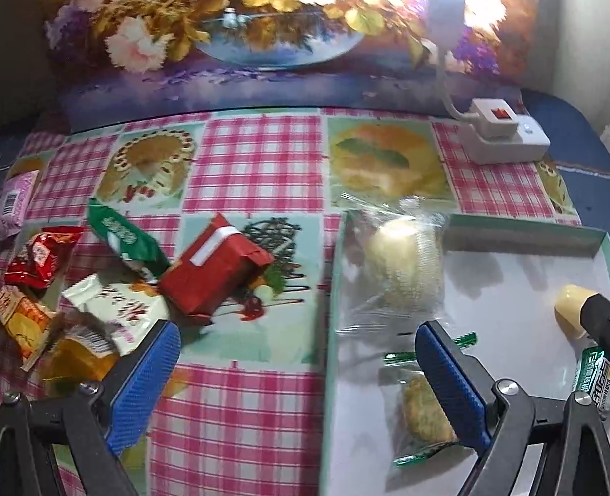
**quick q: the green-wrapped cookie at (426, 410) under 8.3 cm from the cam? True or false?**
False

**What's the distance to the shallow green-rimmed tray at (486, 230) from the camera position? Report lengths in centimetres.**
Approximately 22.1 cm

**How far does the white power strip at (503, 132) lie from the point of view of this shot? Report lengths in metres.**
Approximately 0.240 m

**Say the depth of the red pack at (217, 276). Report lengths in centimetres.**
Approximately 20.3 cm

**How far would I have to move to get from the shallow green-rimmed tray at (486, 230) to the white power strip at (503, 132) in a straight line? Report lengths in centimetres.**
Approximately 11.2 cm

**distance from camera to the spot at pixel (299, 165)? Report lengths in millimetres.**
Approximately 274 mm

